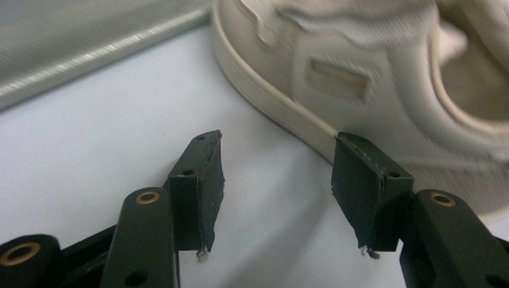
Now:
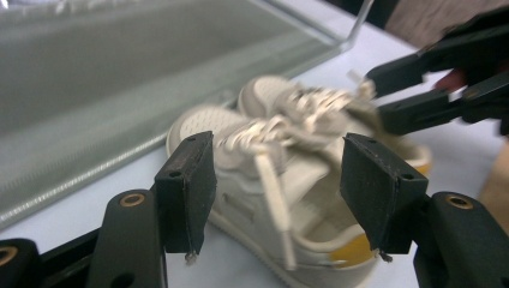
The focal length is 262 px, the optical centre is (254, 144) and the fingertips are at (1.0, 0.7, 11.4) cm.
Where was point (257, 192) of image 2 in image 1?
[384, 40]
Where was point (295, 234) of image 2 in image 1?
[453, 105]
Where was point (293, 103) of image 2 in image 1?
out of view
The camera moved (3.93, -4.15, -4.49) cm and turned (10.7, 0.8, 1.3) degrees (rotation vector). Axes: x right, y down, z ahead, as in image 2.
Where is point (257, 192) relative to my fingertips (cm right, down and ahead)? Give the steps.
Match in image 1: (384, 40)
Lens distortion: small
Without the rotation = (384, 40) rotated by (-10.7, -0.8, -1.3) degrees = (371, 91)
Shift in x = 371 - 257 = 114 px
Pixels from centre = 371 - 254 = 117 px
Depth = (focal length × move right - pixels from centre × move ahead) / shift = (262 × 3.93 - 117 × (-4.49)) / 114 = (1029.66 - (-525.33)) / 114 = 1554.99 / 114 = 13.6 cm
Right of the camera = (x - centre x) × depth / focal length = (257 - 254) × 13.6 / 262 = 0.2 cm
Down from the camera = (y - centre y) × depth / focal length = (192 - 144) × 13.6 / 262 = 2.5 cm
Offset = (right, down, depth) - fingertips = (0.2, 2.5, 13.6) - (1.0, 0.7, 11.4) = (-0.8, 1.8, 2.2) cm
Between the fingers? no
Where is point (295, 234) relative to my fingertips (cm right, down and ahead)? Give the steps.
Match in image 1: (453, 105)
Lens distortion: small
Without the rotation = (453, 105) rotated by (-10.7, -0.8, -1.3) degrees = (445, 150)
Shift in x = 445 - 295 = 150 px
Pixels from centre = 445 - 254 = 191 px
Depth = (focal length × move right - pixels from centre × move ahead) / shift = (262 × 3.93 - 191 × (-4.49)) / 150 = (1029.66 - (-857.59)) / 150 = 1887.25 / 150 = 12.6 cm
Right of the camera = (x - centre x) × depth / focal length = (295 - 254) × 12.6 / 262 = 2.0 cm
Down from the camera = (y - centre y) × depth / focal length = (234 - 144) × 12.6 / 262 = 4.3 cm
Offset = (right, down, depth) - fingertips = (2.0, 4.3, 12.6) - (1.0, 0.7, 11.4) = (1.0, 3.6, 1.2) cm
Between the fingers? no
